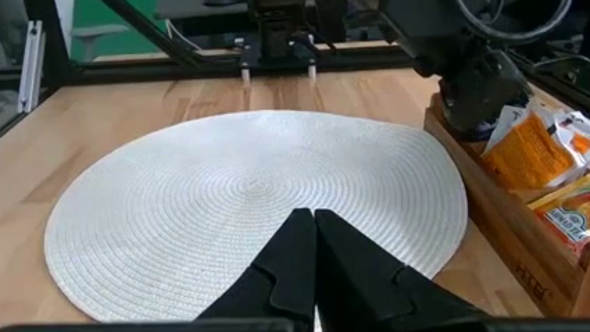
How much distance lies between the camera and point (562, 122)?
13.95 inches

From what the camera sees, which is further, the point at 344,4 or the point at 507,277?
the point at 344,4

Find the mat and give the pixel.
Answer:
[256, 211]

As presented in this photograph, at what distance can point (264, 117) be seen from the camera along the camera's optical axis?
22.68 inches

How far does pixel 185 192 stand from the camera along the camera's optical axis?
1.406 ft

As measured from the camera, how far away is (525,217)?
31.5 cm

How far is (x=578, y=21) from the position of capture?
266.0cm

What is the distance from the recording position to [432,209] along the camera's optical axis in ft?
1.287

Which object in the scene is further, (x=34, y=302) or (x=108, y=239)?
(x=108, y=239)

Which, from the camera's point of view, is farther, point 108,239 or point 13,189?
point 13,189

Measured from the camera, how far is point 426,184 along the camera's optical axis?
42.8 cm

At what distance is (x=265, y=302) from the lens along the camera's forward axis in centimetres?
6.3

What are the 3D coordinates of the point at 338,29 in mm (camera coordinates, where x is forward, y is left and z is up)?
(1021, -97, 311)

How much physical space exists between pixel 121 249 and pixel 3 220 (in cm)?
13.1

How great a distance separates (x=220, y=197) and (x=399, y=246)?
0.167 meters

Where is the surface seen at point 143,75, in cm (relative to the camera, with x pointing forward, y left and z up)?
(73.0, 25.2, 15.0)

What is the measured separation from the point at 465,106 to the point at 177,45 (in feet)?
1.761

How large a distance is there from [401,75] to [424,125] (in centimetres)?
22.9
